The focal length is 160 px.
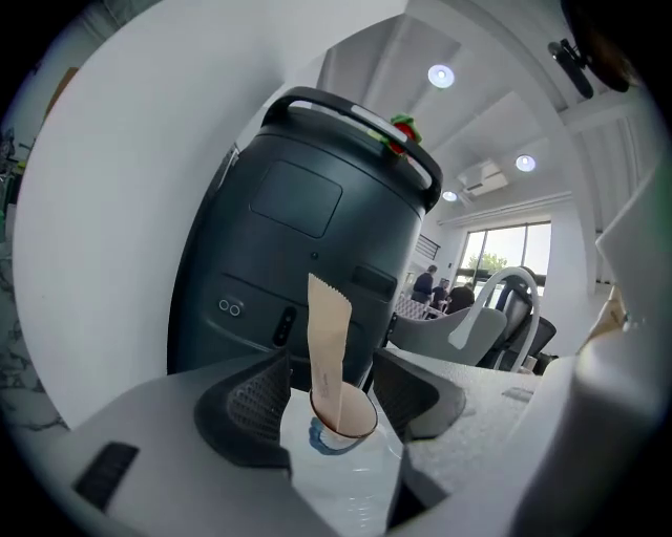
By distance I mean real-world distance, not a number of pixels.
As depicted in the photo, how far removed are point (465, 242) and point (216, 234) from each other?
7.130 metres

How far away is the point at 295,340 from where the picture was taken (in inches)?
12.23

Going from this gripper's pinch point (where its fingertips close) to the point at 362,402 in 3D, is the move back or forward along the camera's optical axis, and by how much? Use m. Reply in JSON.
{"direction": "forward", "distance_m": 0.022}

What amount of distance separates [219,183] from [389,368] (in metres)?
0.425

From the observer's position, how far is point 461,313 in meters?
0.424

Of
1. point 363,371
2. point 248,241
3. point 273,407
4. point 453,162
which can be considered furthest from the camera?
point 453,162

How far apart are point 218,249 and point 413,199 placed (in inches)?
18.14

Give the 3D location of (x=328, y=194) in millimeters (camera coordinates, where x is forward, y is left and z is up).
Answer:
(300, 15, 151)

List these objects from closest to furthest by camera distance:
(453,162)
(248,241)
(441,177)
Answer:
(248,241) → (441,177) → (453,162)

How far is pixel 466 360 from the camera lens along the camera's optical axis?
0.416 metres

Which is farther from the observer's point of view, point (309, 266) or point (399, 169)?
point (399, 169)

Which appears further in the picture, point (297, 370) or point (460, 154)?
point (460, 154)

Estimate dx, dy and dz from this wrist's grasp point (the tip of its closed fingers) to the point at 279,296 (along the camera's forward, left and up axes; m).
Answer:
(0.187, 0.116, 0.001)

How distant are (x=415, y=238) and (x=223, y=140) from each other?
468mm

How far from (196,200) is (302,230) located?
191 millimetres

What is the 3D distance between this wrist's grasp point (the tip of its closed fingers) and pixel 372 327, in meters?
0.286

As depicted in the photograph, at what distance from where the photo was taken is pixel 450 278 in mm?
5192

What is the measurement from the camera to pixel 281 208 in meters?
0.285

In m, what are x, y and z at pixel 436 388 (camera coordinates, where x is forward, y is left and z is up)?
(0.045, -0.038, -0.045)

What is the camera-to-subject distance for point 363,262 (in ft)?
1.087

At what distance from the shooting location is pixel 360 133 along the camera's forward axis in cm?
30.7

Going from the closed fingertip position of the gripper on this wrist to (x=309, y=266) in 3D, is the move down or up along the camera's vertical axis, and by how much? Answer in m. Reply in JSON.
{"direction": "up", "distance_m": 0.059}

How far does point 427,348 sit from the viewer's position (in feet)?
1.587

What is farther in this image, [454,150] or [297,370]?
[454,150]

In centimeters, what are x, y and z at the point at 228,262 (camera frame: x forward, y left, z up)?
(27.4, 20.8, 1.3)

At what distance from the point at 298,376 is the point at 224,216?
379 mm

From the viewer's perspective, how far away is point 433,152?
13.000 ft
